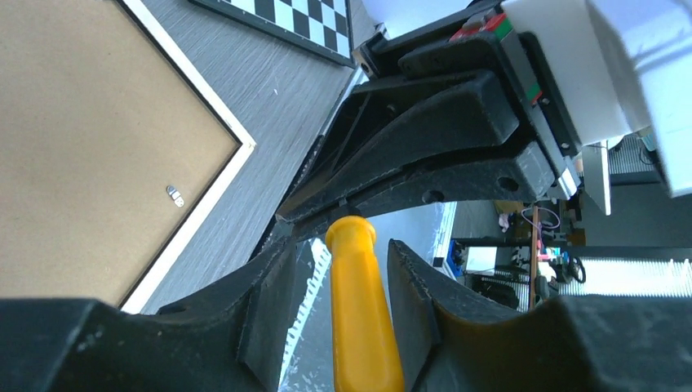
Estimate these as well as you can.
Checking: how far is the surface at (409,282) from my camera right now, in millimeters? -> 92 millimeters
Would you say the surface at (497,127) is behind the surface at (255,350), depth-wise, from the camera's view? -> Yes
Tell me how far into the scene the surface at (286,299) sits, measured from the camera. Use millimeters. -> 111 millimeters
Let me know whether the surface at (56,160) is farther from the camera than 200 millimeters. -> Yes
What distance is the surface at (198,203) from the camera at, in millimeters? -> 362 millimeters
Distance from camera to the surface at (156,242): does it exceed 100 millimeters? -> Yes
